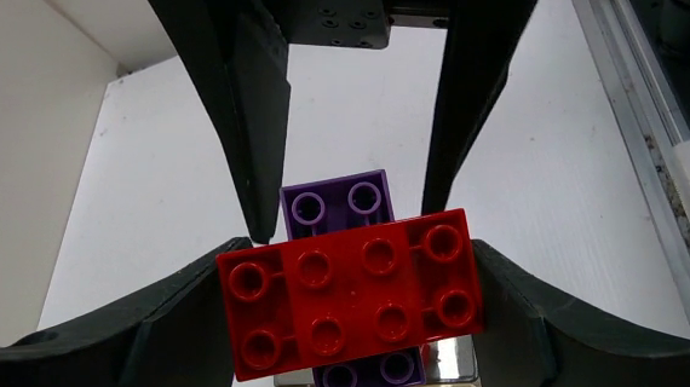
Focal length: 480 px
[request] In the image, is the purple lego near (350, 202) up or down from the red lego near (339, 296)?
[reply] up
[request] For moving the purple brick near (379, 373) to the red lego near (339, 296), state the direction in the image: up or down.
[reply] up
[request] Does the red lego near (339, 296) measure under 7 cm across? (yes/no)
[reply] yes
